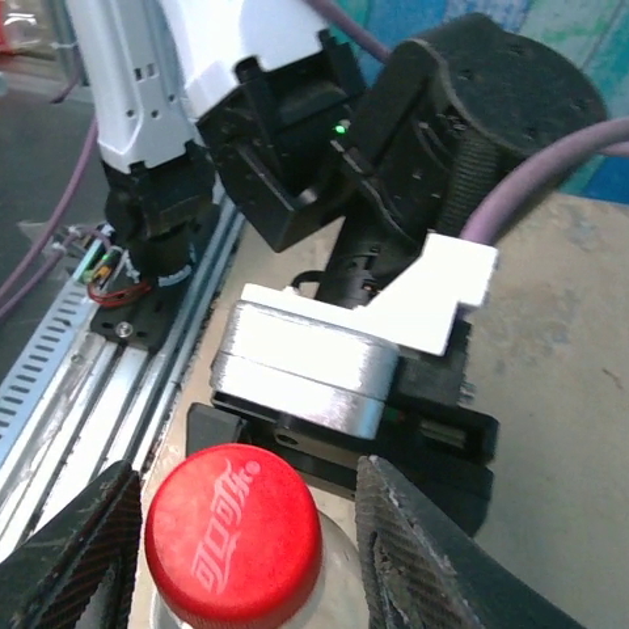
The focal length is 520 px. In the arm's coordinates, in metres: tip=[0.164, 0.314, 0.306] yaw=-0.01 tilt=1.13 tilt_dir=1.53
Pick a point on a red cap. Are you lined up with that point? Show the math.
Red cap: pixel (232, 533)
Going straight down, the gripper lands at: (249, 486)
Error right in the picture ≈ -0.003 m
Error up in the picture ≈ -0.010 m
Picture right, in the arm's axes = (cos(yaw), sin(yaw)) = (cos(-0.01), sin(-0.01)) = (1.000, -0.010)
Picture up, in the arm's axes = (-sin(yaw), cos(yaw)) = (0.010, 1.000)
Move = error right × picture right + error up × picture up = -0.003 × (1.000, -0.010) + (-0.010) × (0.010, 1.000) = (-0.003, -0.010) m
Target = tip + move = (0.164, 0.314) + (-0.003, -0.010) = (0.161, 0.304) m
Length of the move = √((-0.003)² + (-0.010)²) = 0.010 m
Lined up (within 0.02 m)? 0.010 < 0.02, so yes
